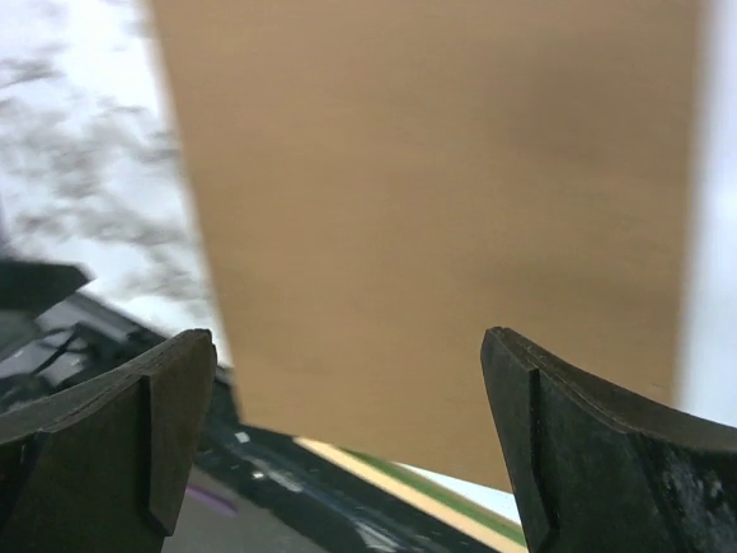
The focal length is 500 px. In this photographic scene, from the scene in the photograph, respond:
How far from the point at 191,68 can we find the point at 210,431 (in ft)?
1.120

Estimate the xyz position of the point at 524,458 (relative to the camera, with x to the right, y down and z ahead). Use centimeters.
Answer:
(3.6, 4.2, 11.4)

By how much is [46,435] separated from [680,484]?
0.277ft

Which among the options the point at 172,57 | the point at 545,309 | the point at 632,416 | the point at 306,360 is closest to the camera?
the point at 632,416

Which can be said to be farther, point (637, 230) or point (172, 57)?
point (172, 57)

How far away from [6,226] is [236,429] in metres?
0.390

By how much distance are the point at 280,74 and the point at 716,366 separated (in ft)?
0.900

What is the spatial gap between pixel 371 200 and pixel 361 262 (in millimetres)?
41

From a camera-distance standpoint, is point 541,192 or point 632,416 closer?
point 632,416

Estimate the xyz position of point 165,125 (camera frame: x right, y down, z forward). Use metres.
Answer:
(-0.155, -0.116, 0.379)

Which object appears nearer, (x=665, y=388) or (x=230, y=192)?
(x=665, y=388)

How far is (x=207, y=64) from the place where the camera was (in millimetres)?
308

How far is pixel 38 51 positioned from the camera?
43.4 cm

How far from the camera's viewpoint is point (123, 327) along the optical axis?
0.517 metres

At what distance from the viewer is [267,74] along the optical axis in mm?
293

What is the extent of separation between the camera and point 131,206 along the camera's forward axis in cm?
44.0

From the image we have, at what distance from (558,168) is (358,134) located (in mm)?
111

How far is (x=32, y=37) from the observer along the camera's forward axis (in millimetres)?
431

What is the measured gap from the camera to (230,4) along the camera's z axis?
289 millimetres

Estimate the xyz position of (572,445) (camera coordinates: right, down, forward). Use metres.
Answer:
(0.036, 0.029, 0.087)

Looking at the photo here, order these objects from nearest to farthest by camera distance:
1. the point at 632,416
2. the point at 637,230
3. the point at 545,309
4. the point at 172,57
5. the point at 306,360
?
the point at 632,416, the point at 637,230, the point at 545,309, the point at 172,57, the point at 306,360

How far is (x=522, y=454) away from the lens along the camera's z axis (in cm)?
11.4

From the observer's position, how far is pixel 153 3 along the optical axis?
306 mm
